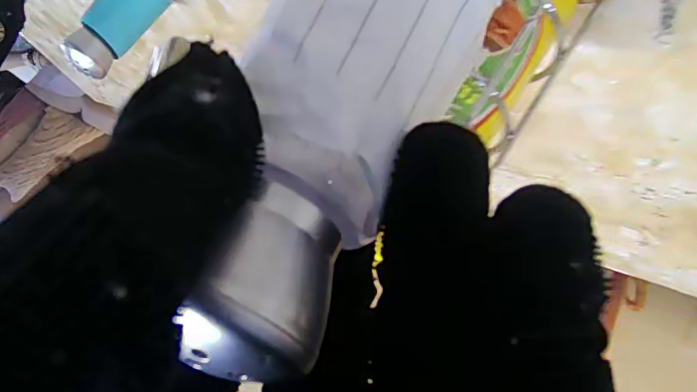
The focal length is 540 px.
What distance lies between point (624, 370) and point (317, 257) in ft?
1.131

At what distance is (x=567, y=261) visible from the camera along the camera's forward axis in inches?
4.23

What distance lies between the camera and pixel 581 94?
0.279 meters

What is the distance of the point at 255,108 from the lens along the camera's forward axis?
0.102m

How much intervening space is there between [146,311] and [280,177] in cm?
4.7

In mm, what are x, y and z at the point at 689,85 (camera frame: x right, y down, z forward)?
(133, -42, 242)

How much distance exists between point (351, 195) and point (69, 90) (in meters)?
0.944

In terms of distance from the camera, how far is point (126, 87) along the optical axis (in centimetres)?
70.1

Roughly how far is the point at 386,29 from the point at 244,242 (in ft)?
0.174

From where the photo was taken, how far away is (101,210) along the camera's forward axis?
0.068 m

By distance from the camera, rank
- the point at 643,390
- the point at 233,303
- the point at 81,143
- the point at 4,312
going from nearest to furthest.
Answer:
the point at 4,312 → the point at 233,303 → the point at 643,390 → the point at 81,143

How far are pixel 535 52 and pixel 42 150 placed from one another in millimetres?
846

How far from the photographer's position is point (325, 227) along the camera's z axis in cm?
11.3

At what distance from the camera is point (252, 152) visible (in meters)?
0.101

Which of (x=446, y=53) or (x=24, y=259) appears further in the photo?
(x=446, y=53)

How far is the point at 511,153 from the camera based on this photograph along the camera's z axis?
35.1 centimetres

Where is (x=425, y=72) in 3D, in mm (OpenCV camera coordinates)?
(15, -26, 123)

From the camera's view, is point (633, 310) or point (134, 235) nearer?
point (134, 235)

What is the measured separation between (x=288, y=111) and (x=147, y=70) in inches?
21.20

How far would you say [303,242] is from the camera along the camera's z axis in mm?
109

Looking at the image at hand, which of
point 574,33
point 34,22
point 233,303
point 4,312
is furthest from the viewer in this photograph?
point 34,22

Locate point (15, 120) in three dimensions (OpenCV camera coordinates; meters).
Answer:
(-0.615, -0.141, 0.949)

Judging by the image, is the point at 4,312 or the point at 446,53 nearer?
the point at 4,312
